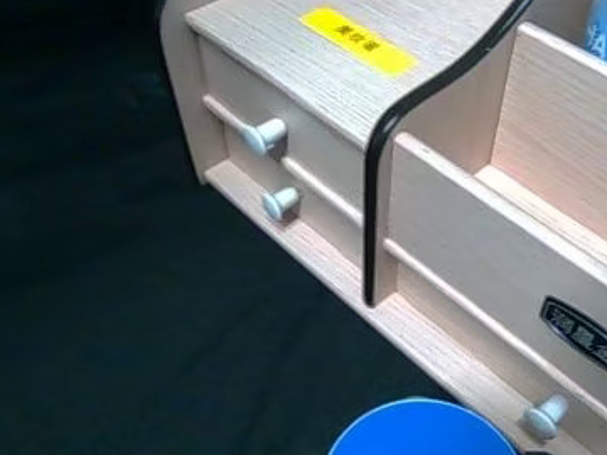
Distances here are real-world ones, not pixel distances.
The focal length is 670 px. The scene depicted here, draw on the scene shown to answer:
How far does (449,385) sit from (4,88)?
287 millimetres

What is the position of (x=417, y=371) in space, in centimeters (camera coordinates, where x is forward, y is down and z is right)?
(24.6, 5.5, 4.3)

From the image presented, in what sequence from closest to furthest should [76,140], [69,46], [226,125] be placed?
[226,125] → [76,140] → [69,46]

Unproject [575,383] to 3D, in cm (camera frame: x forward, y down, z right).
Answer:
(18.8, 4.7, 8.1)

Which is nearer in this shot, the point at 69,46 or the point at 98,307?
the point at 98,307

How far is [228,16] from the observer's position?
0.861ft

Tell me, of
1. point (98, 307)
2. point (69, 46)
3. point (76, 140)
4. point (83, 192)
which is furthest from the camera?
point (69, 46)

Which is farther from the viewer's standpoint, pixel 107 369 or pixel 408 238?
pixel 107 369

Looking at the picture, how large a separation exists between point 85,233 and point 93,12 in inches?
7.25

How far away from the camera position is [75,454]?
0.778ft

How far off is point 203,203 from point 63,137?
0.292 ft

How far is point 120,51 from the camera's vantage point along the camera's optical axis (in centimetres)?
40.0

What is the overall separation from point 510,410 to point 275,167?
134 mm

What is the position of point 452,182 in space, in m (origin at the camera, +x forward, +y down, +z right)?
(0.188, -0.013, 0.043)

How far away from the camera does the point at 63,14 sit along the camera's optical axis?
0.430 meters

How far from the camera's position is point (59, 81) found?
1.259ft

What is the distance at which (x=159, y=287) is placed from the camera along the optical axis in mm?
283

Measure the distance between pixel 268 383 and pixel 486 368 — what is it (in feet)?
0.265

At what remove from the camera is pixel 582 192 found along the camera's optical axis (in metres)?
0.221

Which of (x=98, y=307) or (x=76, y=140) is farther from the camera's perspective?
(x=76, y=140)

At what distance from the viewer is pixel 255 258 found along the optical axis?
11.37 inches

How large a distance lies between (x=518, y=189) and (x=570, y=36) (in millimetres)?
59

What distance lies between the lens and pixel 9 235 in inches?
12.16
